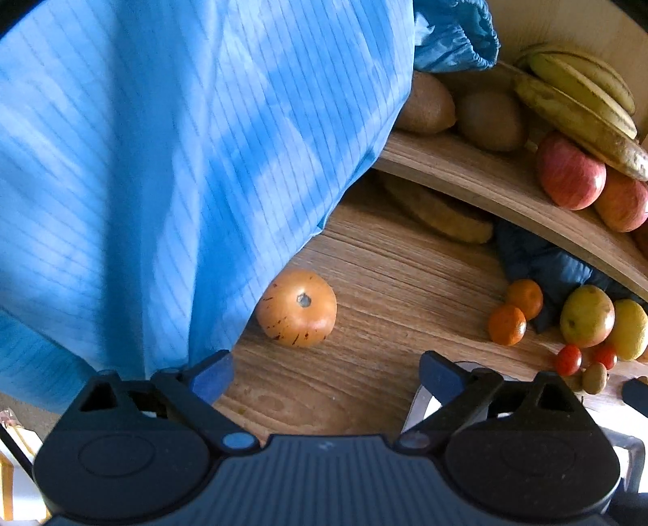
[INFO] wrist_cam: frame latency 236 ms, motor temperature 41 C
Q1. I'd like to know the distance between the spotted orange fruit at (296,308) and the spot at pixel (315,319). In inches, please. Number only.
A1. 0.5

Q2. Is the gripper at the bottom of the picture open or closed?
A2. The gripper is open.

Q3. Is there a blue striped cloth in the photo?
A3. Yes, a blue striped cloth covers much of the left side.

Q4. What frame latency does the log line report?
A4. The log line reports a frame latency of 236 ms.

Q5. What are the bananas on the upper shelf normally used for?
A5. Eating as food

